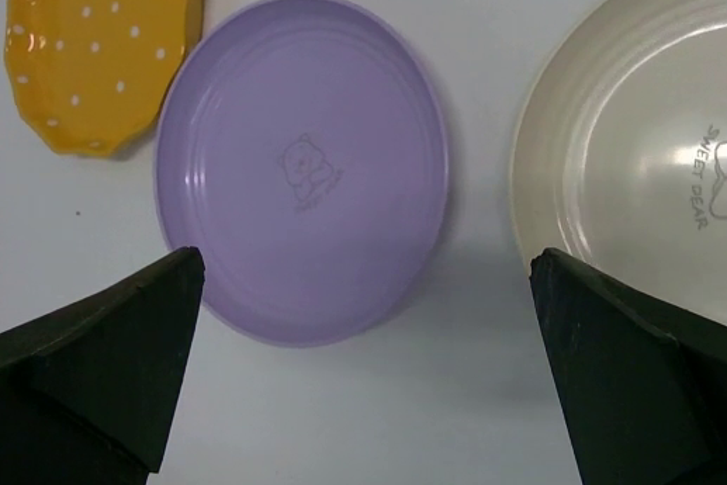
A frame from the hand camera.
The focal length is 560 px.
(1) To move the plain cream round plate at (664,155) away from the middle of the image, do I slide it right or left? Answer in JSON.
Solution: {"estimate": "right"}
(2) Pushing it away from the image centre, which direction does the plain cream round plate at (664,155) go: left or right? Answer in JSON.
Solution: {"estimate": "right"}
